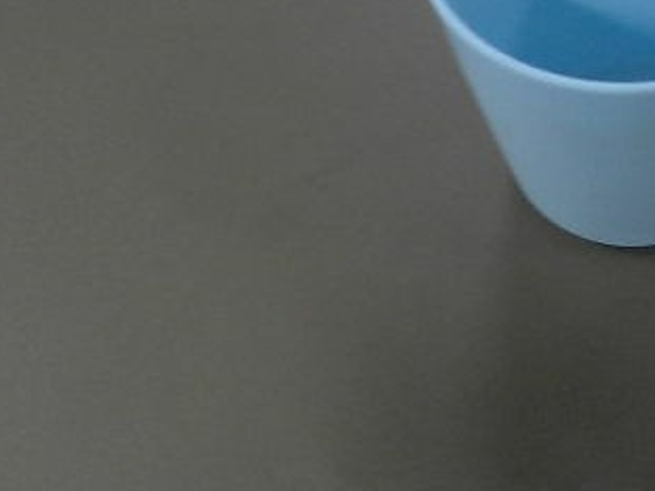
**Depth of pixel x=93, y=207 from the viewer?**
It's roughly 29.6 centimeters from the lens.

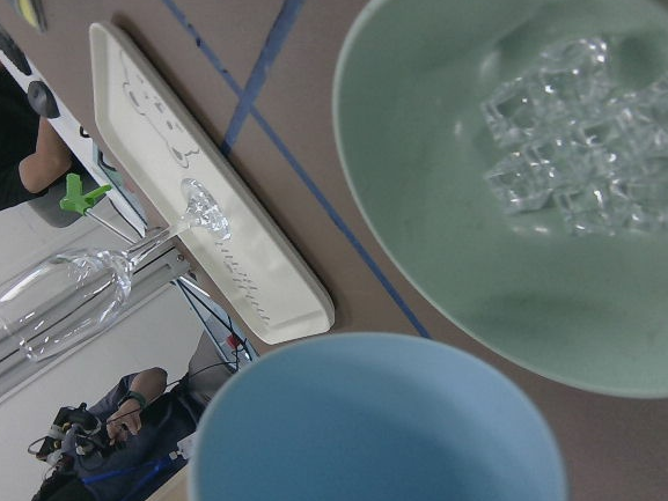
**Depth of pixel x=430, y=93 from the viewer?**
It's roughly 19.6 centimeters from the lens.

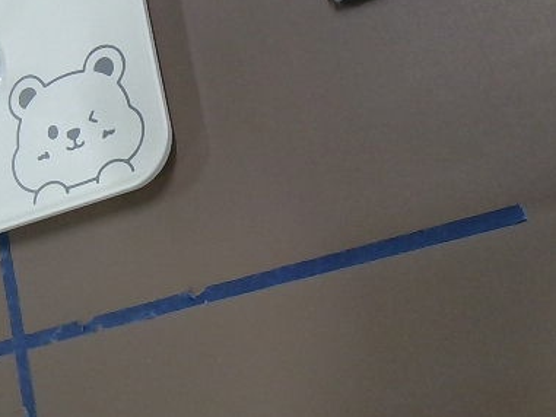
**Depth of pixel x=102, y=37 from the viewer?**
It's roughly 45.0 centimeters from the lens.

